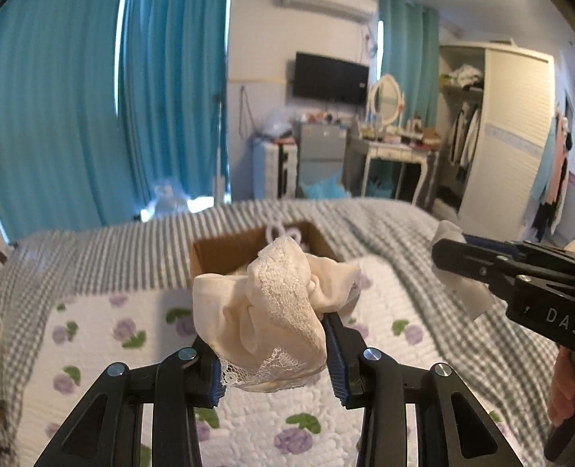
What distance separates the box at 225,254 from the camera, in m? A rough figure will do. Just the number.
Answer:
0.4
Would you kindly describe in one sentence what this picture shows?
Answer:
Black robotic grippers hold bunched-up pale fabric over a flower-patterned bed with an open brown box on it, in a bedroom with teal curtains.
How much distance separates the camera from pixel 277,84, in m? A rough figure will do. Just the number.
Answer:
1.8
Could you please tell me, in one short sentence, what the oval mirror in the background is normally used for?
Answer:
It is normally used for looking at one's reflection.
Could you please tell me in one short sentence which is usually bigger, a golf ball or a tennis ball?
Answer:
A tennis ball is bigger than a golf ball.
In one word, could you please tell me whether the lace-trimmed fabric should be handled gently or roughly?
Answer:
Gently
